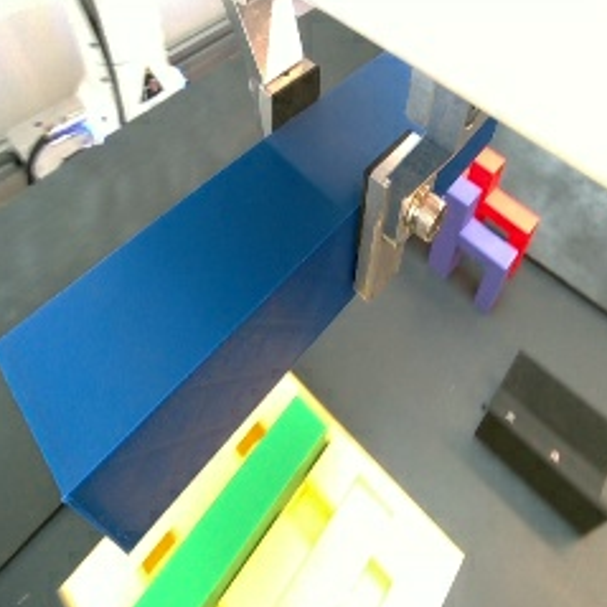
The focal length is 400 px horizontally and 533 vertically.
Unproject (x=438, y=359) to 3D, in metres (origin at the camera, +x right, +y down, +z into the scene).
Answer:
(0.162, 0.051, 0.477)

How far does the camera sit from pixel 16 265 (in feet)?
1.199

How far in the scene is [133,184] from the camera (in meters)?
0.422

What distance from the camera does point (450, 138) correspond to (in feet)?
0.382

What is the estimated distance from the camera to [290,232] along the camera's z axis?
12.3 cm

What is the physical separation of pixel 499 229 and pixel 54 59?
0.799m

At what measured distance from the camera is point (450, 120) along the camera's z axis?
4.46 inches

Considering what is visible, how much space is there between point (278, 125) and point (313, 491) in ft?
0.911

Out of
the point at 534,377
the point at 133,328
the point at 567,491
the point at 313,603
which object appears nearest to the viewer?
the point at 133,328

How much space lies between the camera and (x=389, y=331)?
0.496 m

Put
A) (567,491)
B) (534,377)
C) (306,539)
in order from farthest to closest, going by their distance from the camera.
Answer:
(534,377) → (567,491) → (306,539)

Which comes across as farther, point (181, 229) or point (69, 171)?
point (69, 171)

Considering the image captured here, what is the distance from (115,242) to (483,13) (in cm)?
41.6

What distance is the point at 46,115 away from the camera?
0.709m

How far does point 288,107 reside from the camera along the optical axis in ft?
0.482

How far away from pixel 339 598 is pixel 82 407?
282 millimetres

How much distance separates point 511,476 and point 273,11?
41.2 centimetres

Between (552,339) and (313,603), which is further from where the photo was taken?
(552,339)

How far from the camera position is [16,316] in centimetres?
36.6

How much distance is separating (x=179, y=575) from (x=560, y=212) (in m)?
0.553

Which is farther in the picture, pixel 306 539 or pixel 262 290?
pixel 306 539

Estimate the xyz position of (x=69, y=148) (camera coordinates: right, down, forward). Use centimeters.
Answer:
(-36.5, -18.2, 62.0)

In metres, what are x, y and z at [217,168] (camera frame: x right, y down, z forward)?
(-0.103, -0.121, 0.476)
